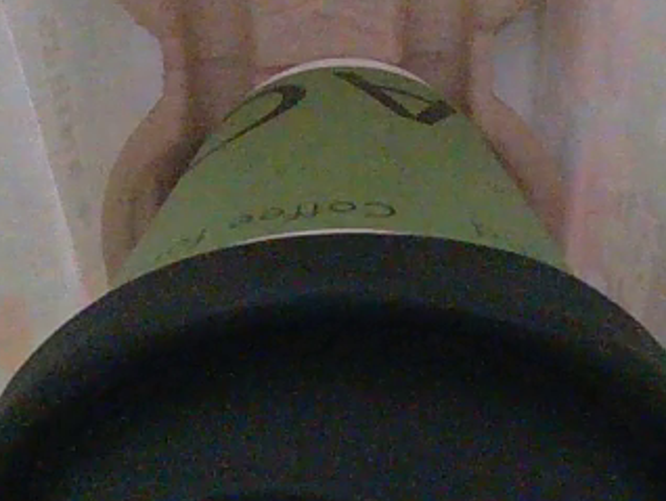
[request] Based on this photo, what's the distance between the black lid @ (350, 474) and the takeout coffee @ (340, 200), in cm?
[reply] 4.1 cm.
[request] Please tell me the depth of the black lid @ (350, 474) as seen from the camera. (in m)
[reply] 0.064 m.
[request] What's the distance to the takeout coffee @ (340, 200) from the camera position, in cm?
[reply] 9.8 cm.
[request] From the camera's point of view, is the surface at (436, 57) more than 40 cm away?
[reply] No.
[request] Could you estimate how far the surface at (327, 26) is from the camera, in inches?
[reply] 7.0 in.
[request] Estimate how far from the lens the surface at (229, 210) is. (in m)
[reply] 0.104 m.
